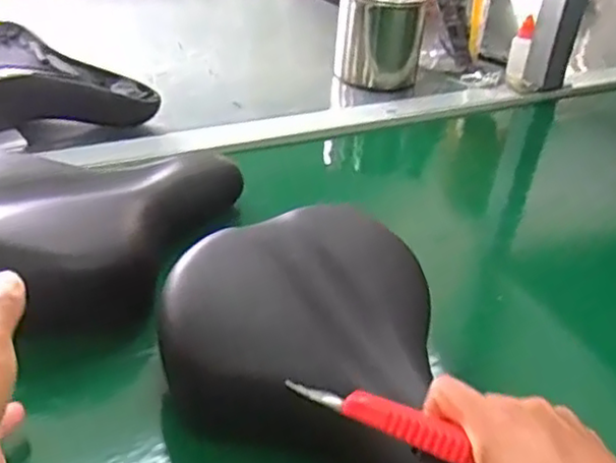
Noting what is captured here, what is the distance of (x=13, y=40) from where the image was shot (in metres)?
0.765

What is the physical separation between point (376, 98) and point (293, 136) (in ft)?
0.575

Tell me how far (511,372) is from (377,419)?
78.5cm

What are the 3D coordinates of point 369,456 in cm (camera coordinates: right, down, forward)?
(3.4, 12.6, 38.7)

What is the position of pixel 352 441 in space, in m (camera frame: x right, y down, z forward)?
(0.025, 0.118, 0.390)

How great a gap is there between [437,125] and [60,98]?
0.569m

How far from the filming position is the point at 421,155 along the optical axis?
3.452 feet

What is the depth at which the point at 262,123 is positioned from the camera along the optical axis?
77.6cm

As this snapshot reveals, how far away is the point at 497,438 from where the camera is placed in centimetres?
32.0

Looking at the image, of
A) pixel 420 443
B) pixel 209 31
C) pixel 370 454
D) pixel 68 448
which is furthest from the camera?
pixel 209 31

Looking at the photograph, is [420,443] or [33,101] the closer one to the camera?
[420,443]

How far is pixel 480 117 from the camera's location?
1026mm

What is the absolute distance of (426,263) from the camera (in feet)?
3.590

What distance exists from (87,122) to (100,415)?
0.300 meters

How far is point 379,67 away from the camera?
2.927 ft

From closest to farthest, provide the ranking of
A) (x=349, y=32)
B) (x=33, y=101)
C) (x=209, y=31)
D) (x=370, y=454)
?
(x=370, y=454) → (x=33, y=101) → (x=349, y=32) → (x=209, y=31)

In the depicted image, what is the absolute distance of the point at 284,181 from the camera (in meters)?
1.035

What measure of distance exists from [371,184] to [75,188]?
0.549 m

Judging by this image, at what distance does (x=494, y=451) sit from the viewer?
31.9cm

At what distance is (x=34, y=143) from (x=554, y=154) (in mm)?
1174

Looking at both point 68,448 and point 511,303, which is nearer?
point 68,448

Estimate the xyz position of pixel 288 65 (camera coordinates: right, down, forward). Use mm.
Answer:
(-27, -230, 968)

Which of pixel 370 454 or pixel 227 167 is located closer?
pixel 370 454
